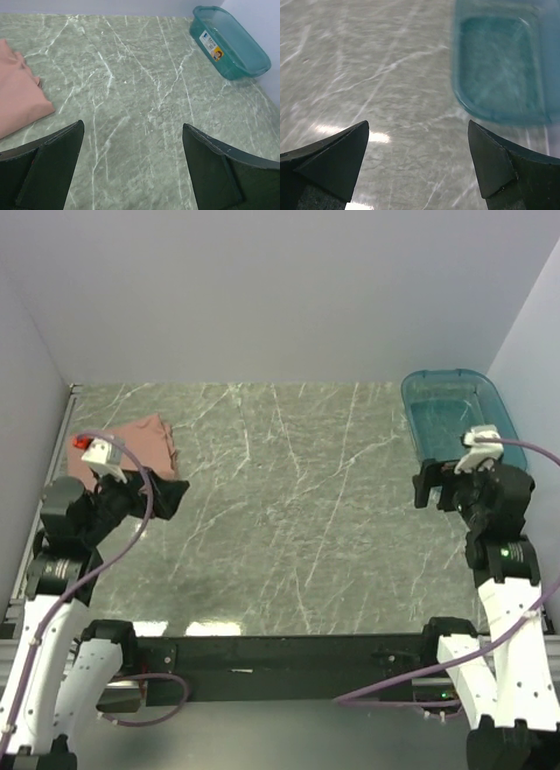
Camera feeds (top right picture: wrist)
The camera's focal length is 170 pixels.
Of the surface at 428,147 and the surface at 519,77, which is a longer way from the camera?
surface at 519,77
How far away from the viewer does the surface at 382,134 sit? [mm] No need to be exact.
379
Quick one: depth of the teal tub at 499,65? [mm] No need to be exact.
437
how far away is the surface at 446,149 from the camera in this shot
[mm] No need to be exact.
367
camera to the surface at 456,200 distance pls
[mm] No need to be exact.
333
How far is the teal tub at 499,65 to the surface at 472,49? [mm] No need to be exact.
80
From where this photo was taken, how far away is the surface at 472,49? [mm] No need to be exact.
455
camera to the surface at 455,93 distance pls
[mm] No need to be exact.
411
